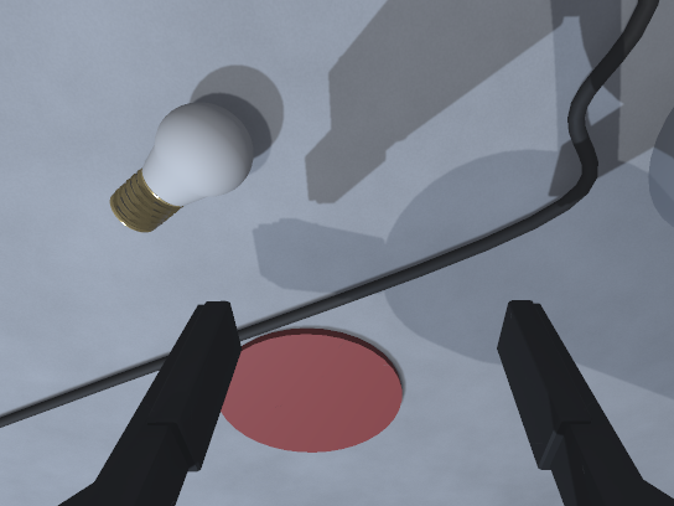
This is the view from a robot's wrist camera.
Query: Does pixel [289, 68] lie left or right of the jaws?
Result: Left.
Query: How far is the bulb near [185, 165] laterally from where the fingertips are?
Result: It's 5.1 centimeters left.
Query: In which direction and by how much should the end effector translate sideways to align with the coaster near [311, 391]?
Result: My estimate is 2.9 centimeters left.
